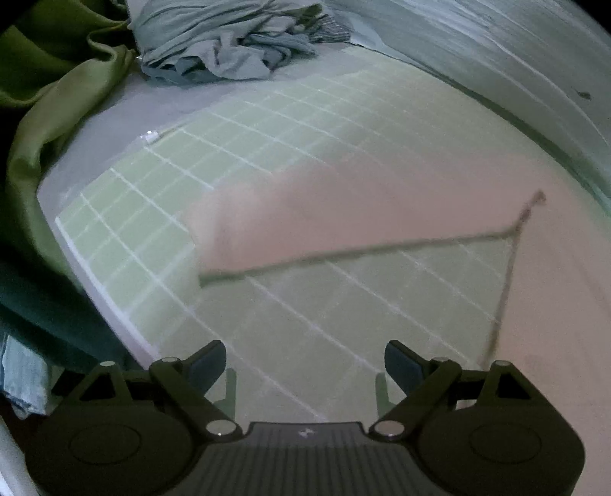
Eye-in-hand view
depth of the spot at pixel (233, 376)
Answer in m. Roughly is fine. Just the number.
0.17
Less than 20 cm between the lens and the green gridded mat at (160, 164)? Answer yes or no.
no
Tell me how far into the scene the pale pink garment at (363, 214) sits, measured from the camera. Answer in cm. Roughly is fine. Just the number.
23
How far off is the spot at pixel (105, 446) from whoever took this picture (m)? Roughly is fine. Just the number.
0.04
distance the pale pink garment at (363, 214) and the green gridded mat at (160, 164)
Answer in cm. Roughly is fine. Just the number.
21
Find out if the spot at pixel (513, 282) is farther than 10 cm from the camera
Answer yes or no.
yes
